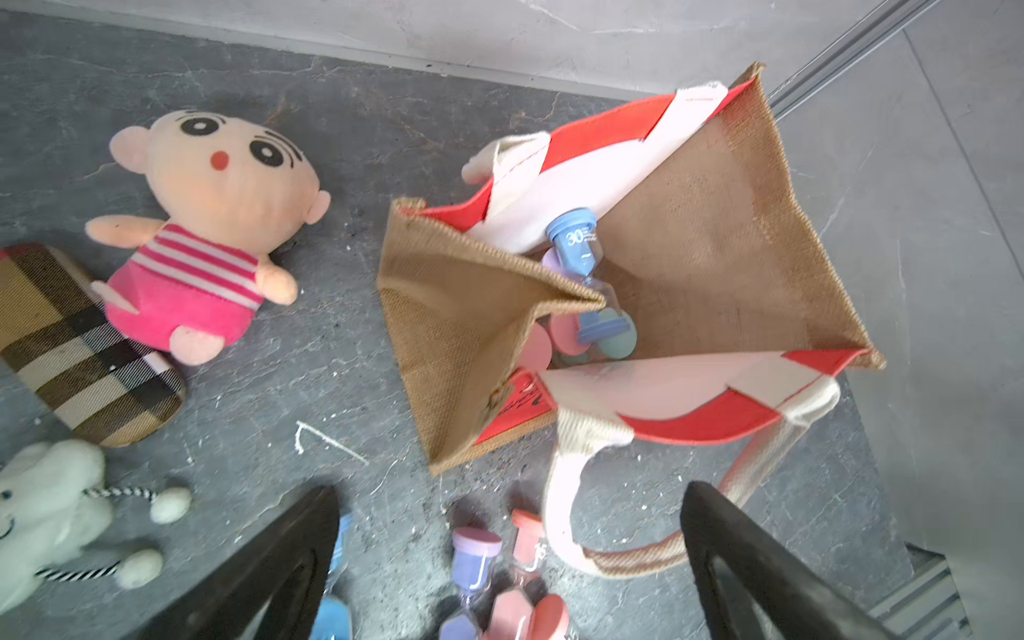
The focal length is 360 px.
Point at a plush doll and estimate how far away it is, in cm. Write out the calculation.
Position in the image: (232, 181)
Edges: (157, 348), (239, 119)
Size in the image = √((239 − 157)² + (348 − 119)²) = 243 px
Real size ≈ 17.0 cm
Depth = focal length × real size ÷ size in the image = 360 × 17.0 ÷ 243 = 25.2 cm
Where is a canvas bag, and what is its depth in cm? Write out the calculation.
Position in the image: (716, 268)
Edges: (417, 427), (833, 270)
Size in the image = √((833 − 417)² + (427 − 270)²) = 445 px
Real size ≈ 32.6 cm
Depth = focal length × real size ÷ size in the image = 360 × 32.6 ÷ 445 = 26.4 cm
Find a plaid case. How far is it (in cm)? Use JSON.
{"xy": [112, 388], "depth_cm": 25.1}
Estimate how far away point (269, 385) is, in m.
0.312
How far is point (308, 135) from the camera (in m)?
0.375
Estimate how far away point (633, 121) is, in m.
0.204
